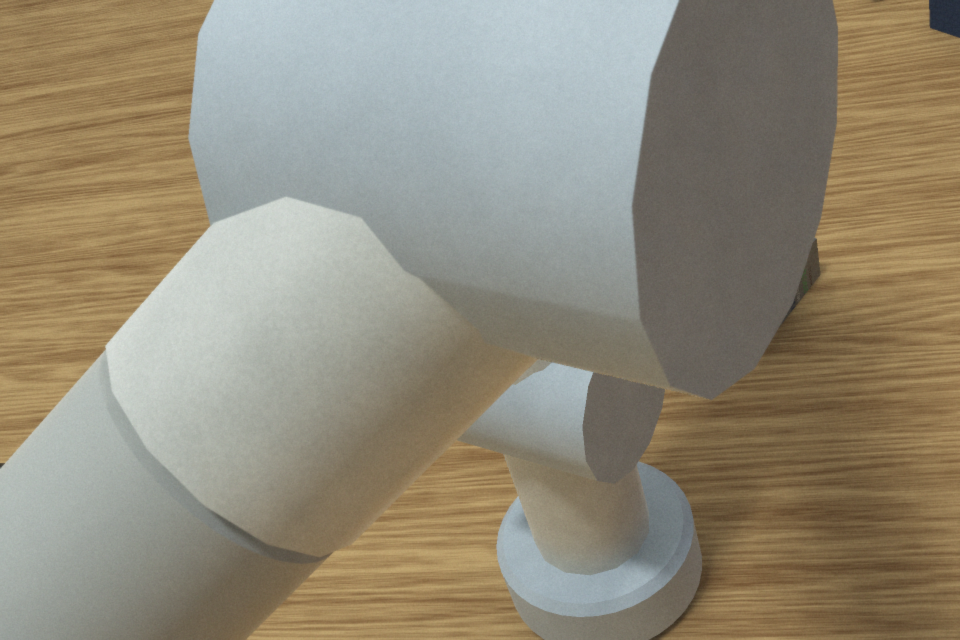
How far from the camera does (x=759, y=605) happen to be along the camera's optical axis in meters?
0.566

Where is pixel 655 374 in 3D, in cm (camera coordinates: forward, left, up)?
(16.9, -2.3, -0.7)

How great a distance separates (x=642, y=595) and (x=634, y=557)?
1.9cm

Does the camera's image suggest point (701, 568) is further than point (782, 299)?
Yes

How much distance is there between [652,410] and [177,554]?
1.129 feet

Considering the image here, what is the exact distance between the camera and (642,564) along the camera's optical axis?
0.555 metres

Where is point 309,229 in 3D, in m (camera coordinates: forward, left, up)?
(0.182, 0.024, 0.013)

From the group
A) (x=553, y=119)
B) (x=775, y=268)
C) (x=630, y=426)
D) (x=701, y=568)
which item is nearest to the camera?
(x=553, y=119)

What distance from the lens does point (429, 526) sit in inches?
25.58

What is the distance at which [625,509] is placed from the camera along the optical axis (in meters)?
0.542

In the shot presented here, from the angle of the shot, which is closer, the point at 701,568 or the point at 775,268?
the point at 775,268

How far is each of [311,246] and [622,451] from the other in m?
0.336

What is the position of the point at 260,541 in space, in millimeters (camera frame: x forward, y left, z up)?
(198, 34, -34)

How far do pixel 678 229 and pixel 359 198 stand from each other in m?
0.044

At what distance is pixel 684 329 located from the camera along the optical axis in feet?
0.559

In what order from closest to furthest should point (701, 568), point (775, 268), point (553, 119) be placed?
point (553, 119)
point (775, 268)
point (701, 568)

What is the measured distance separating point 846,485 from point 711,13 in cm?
48.0

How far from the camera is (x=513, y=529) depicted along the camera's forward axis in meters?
0.588

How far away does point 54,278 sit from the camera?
36.03 inches

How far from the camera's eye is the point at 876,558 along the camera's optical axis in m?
0.569

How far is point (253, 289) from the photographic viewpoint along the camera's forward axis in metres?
0.185

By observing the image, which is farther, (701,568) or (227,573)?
(701,568)

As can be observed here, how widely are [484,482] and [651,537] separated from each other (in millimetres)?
123
